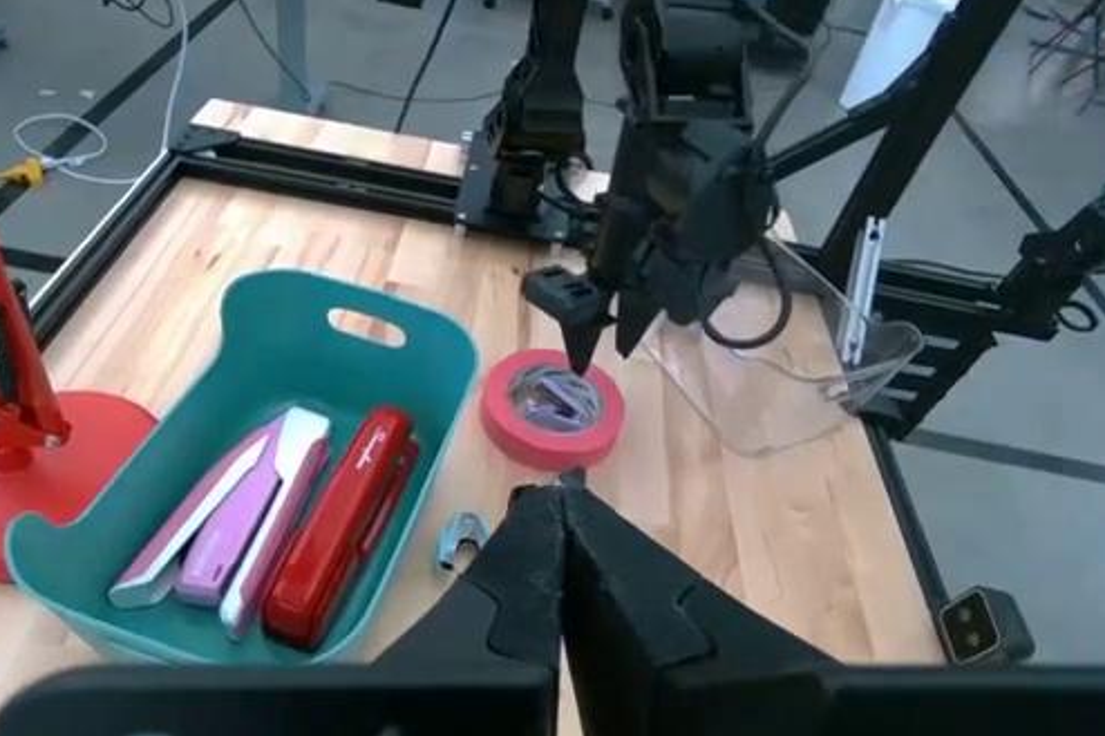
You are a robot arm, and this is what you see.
Input: In the real world, how wide is the red stapler seen at [334, 546]? (Unit: cm)
Output: 4.7 cm
Input: How long is the red stapler seen at [334, 546] in actual size? (Unit: cm)
Output: 16.8 cm
Input: If you measured straight from the red stapler seen at [334, 546] to the pink stapler seen at [233, 515] with a ruler, what would you get? (Unit: cm)
Output: 7.4 cm
